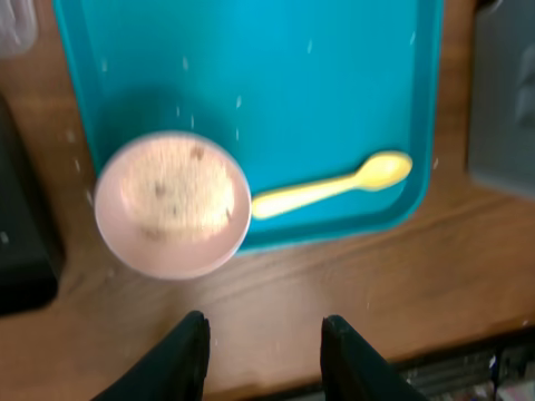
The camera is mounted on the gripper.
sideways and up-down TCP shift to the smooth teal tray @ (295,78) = Right 2.6 cm / up 3.0 cm
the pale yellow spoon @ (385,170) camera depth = 34.6 cm
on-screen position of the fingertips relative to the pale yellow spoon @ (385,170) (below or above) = Below
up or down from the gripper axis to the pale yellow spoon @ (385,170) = Down
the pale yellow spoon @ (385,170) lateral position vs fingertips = Right 11.4 cm
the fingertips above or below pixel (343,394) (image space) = Above
